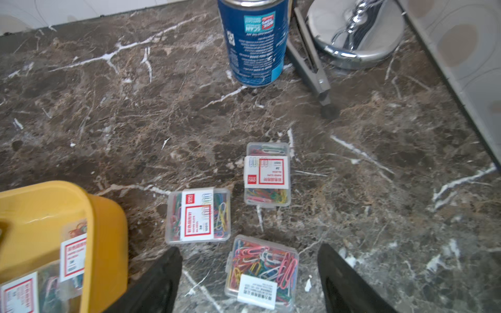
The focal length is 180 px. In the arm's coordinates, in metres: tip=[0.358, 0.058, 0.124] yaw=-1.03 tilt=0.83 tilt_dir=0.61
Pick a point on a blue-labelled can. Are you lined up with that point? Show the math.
Blue-labelled can: at (254, 21)
Spot straight below the gripper: (257, 241)
Offset right in the image: about 0.002 m
Offset up in the image: about 0.194 m
Image right, in the arm's axes = (cos(yaw), sin(yaw)) = (cos(-1.03), sin(-1.03)) = (0.515, -0.857)
Image up, in the arm's axes = (-sin(yaw), cos(yaw)) = (0.857, 0.515)
Move = offset right * image right + offset up * image up = 0.002 * (0.515, -0.857) + 0.194 * (0.857, 0.515) = (0.167, 0.098) m
Goal = tip + move = (0.358, 0.058) + (0.167, 0.098) = (0.525, 0.156) m
Length of the move = sqrt(0.167^2 + 0.098^2) = 0.194 m
Lined up (within 0.02 m)? 0.194 >= 0.02, so no
